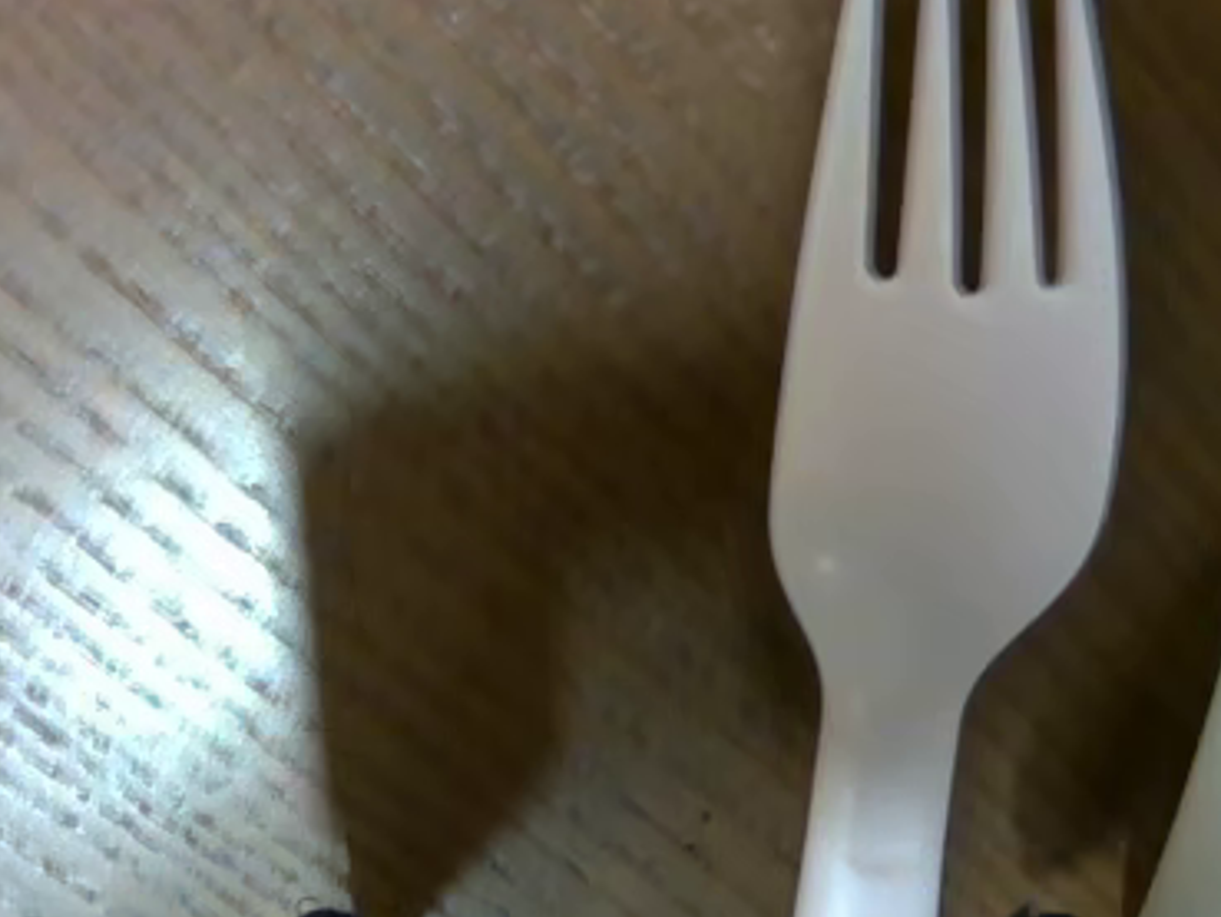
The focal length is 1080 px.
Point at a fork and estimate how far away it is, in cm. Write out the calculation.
Position in the image: (951, 392)
Edges: (781, 573), (1047, 603)
Apparent size = √((1047 − 781)² + (603 − 573)²) = 268 px
Actual size ≈ 2.4 cm
Distance from the camera = focal length × actual size / apparent size = 1080 × 2.4 / 268 = 9.7 cm
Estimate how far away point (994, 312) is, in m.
0.086
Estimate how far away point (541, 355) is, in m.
0.085
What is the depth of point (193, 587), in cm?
8.9
